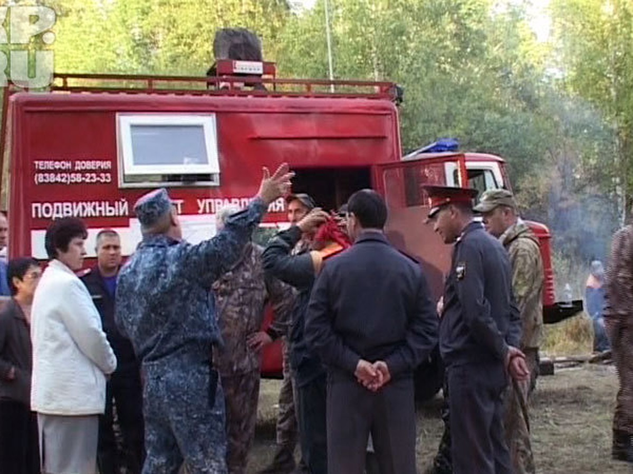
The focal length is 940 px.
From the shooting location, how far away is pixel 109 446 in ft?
20.9

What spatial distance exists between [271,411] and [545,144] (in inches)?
695

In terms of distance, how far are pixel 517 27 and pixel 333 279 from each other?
26.1 m

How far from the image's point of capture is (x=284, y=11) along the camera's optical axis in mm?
29609

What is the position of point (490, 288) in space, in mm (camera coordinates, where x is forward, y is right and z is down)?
(5145, 951, 283)

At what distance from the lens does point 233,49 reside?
29.8 ft

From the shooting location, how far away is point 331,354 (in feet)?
15.3

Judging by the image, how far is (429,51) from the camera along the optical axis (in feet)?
81.6

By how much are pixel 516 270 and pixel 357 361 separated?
6.54ft

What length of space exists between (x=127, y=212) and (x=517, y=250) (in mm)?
3070

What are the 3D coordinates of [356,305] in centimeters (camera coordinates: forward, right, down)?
(463, 20, 34)

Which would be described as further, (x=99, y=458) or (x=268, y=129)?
(x=268, y=129)

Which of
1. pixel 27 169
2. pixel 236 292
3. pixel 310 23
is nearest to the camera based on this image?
pixel 236 292

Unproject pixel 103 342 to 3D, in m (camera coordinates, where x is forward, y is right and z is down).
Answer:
(4.94, -1.12, 0.55)

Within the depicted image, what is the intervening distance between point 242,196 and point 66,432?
3.29 m

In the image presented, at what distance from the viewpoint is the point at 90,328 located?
4883mm

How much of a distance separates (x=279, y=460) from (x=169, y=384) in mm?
2702

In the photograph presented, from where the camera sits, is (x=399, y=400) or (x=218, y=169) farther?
(x=218, y=169)

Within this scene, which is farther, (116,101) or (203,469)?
(116,101)

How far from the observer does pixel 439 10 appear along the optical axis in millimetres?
25734

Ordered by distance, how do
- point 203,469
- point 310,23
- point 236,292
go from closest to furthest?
point 203,469 < point 236,292 < point 310,23

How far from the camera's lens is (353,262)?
467 cm

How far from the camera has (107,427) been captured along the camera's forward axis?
20.8 feet
